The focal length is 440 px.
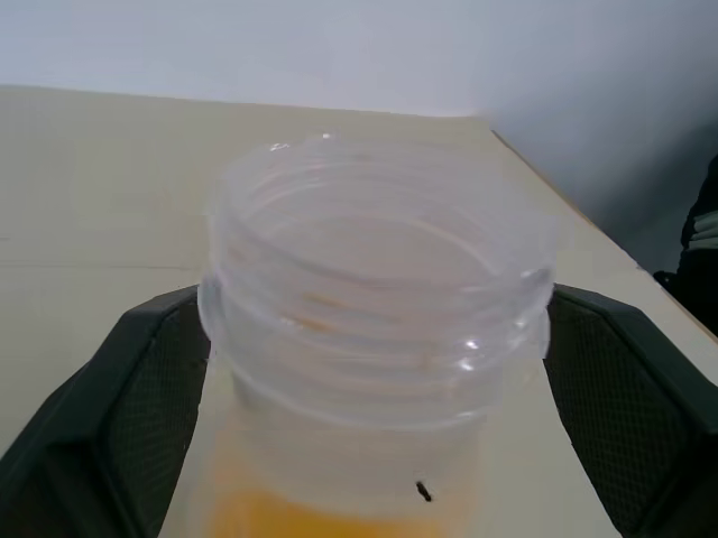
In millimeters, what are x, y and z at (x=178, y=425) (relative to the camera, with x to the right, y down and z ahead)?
(-29, 27, 74)

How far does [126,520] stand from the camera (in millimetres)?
61

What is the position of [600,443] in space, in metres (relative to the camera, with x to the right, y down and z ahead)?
(0.042, 0.029, 0.074)

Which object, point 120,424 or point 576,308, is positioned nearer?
point 120,424

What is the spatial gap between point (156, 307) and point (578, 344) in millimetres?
75

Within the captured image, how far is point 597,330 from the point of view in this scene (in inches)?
2.94

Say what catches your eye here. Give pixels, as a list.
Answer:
- orange pool (282, 518)

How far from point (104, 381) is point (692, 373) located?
0.08 metres

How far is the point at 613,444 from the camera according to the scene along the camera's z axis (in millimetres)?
71

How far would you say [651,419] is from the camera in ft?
0.21

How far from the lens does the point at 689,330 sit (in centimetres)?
27.1

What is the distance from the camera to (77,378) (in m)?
0.06

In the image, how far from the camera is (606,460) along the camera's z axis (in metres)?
0.07

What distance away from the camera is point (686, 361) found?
0.213ft

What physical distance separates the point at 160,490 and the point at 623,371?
0.244 feet
